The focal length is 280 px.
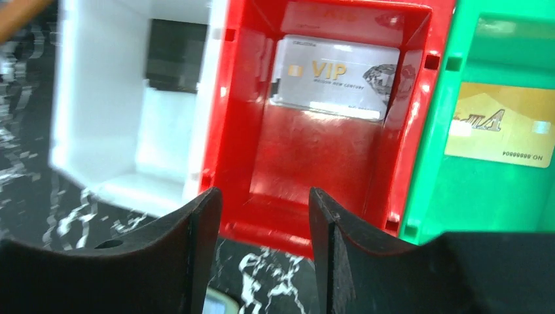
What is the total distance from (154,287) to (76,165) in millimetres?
195

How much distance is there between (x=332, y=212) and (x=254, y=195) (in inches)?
6.11

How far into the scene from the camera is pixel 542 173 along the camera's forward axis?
199 mm

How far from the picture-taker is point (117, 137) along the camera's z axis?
9.82 inches

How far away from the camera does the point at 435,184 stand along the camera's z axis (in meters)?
0.216

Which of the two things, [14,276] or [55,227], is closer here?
[14,276]

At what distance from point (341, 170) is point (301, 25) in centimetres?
11.4

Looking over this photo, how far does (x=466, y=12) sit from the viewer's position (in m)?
0.135

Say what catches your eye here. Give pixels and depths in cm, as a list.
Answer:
- red bin (239,98): 18.6 cm
- silver card (334,79): 22.0 cm

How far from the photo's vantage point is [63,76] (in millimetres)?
199

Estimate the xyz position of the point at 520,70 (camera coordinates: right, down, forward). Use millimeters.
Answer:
(166, -61, 192)

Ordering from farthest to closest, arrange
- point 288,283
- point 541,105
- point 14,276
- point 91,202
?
1. point 91,202
2. point 288,283
3. point 541,105
4. point 14,276

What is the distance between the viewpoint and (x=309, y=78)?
224 mm

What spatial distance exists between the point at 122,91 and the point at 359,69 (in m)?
0.199

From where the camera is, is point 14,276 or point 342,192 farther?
point 342,192

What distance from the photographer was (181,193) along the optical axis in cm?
24.6

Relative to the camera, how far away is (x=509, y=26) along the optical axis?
14.0 centimetres

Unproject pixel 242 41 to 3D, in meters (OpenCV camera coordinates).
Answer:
(-0.022, -0.072, 0.172)
